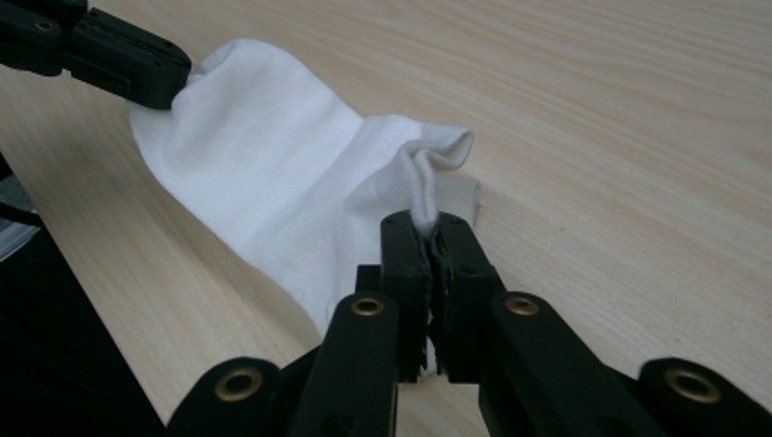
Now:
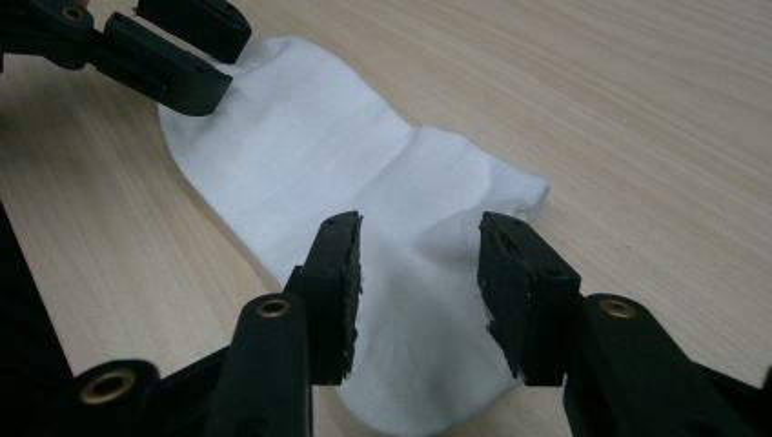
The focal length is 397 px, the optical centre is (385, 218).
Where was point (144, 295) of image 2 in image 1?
[181, 308]
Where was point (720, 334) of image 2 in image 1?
[633, 289]
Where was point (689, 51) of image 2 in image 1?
[611, 57]
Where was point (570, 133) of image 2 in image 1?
[514, 139]
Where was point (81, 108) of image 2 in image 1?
[109, 160]
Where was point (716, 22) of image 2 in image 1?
[633, 29]
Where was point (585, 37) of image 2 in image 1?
[525, 53]
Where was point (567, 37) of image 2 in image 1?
[509, 55]
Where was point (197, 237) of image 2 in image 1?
[217, 257]
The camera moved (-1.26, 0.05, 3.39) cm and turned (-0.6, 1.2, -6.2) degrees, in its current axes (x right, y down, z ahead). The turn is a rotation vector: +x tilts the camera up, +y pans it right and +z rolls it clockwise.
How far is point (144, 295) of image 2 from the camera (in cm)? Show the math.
Match in image 1: (181, 308)
Lens distortion: small
Corrected for the turn = (181, 308) rotated by (0.6, -1.2, 6.2) degrees = (162, 281)
Shift in x = 162 − 144 = 18 px
Pixels from centre = 162 − 385 = -223 px
Depth = (focal length × move right − pixels from centre × move ahead) ÷ shift = (397 × (-1.26) − (-223) × 3.39) ÷ 18 = (-500.22 − (-755.97)) ÷ 18 = 255.75 ÷ 18 = 14.2 cm
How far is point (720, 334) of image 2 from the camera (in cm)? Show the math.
Match in image 1: (633, 289)
Lens distortion: small
Corrected for the turn = (633, 289) rotated by (0.6, -1.2, 6.2) degrees = (612, 309)
Shift in x = 612 − 720 = -108 px
Pixels from centre = 612 − 385 = 227 px
Depth = (focal length × move right − pixels from centre × move ahead) ÷ shift = (397 × (-1.26) − 227 × 3.39) ÷ (-108) = (-500.22 − 769.53) ÷ (-108) = -1269.75 ÷ (-108) = 11.8 cm
